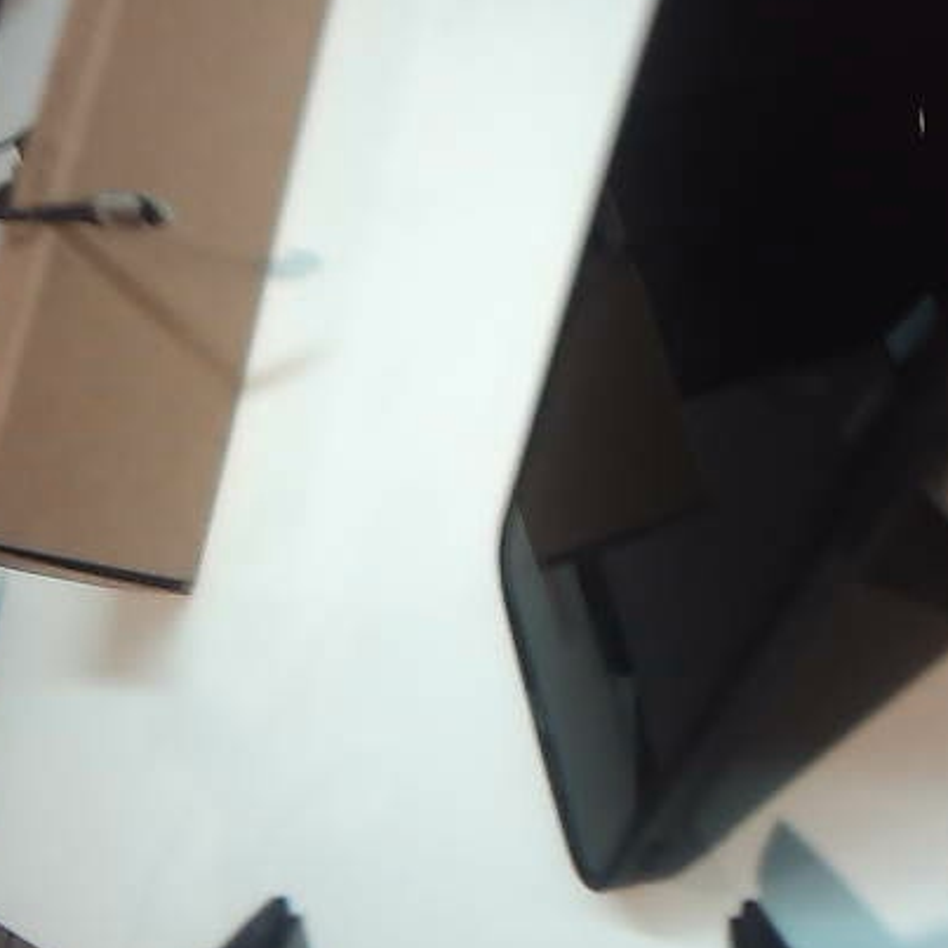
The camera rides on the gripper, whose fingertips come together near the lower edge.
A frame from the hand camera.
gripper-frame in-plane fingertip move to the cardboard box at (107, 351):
6 in left and 2 in down
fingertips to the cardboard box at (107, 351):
12 in
